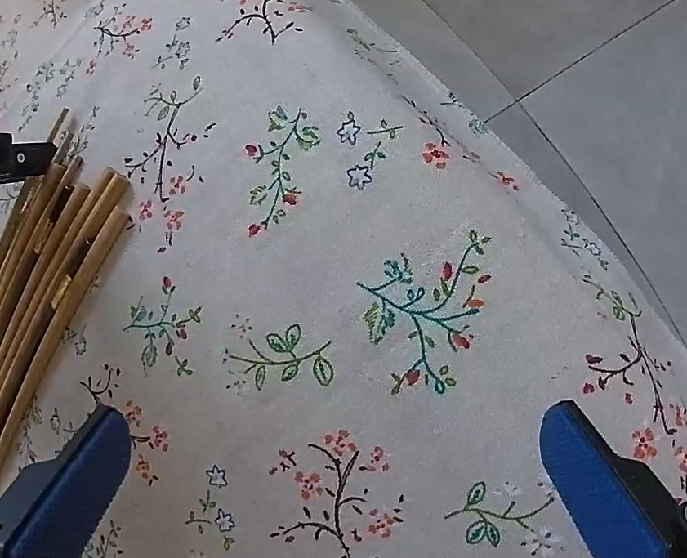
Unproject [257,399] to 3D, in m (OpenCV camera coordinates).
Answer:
(-0.032, 0.045, 0.182)

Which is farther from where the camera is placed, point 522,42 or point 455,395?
point 522,42

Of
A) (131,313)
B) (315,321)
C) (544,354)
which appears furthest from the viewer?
(131,313)

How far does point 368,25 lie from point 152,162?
0.13 meters

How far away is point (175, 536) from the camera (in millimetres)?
187

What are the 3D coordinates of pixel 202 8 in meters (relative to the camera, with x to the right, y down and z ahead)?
(-0.073, -0.141, 0.228)

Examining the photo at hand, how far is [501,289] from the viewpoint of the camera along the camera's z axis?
155mm

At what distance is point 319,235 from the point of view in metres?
0.18

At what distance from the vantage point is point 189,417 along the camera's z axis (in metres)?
0.19

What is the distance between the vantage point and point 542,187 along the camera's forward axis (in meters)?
0.21

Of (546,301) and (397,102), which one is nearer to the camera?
(546,301)

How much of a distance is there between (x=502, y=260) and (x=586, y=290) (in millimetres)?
30

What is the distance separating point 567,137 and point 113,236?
37.7 centimetres

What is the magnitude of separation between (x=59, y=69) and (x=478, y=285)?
0.29 meters

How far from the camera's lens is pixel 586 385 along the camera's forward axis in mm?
141

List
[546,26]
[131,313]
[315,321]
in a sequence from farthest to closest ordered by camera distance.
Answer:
[546,26]
[131,313]
[315,321]

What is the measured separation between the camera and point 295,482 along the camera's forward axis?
0.564 ft

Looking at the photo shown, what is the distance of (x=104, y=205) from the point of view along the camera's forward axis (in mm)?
224

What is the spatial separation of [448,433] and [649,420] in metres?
0.07

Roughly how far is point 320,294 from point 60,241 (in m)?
0.15

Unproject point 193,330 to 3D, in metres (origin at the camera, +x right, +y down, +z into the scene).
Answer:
(-0.061, 0.021, 0.198)

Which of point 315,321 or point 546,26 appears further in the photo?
point 546,26

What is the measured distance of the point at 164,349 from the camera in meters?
0.20
